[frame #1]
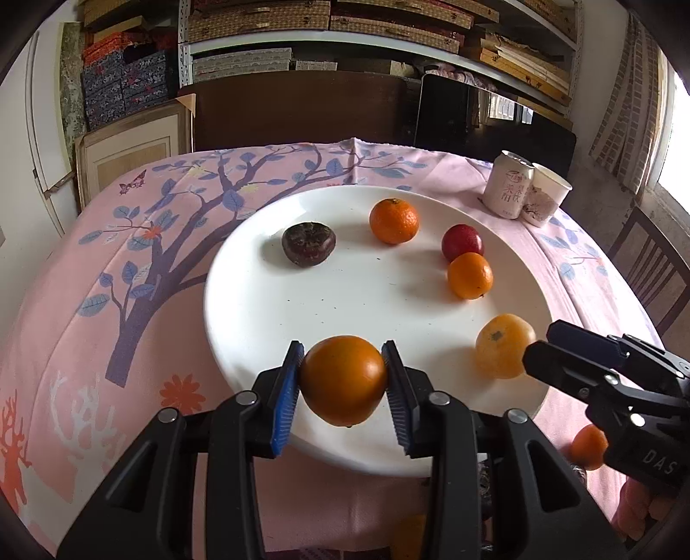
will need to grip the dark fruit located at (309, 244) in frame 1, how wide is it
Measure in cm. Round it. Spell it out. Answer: four centimetres
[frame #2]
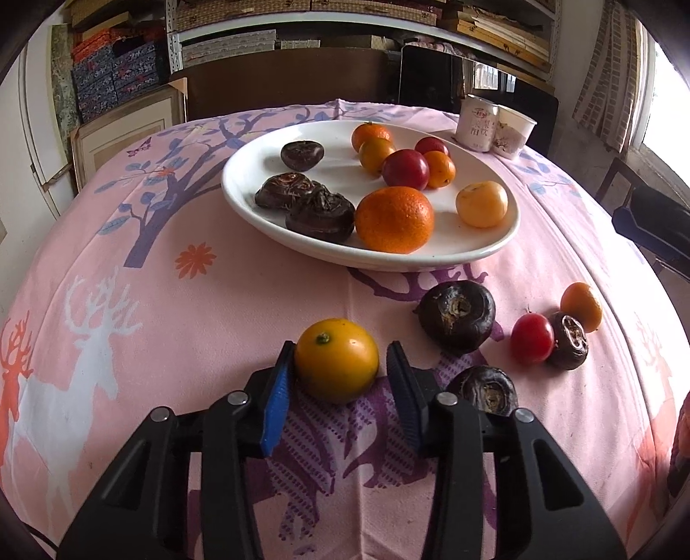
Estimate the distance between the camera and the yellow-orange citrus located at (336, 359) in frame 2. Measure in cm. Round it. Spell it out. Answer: ten centimetres
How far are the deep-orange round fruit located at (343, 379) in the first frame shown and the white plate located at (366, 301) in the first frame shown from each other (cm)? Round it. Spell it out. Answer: ten centimetres
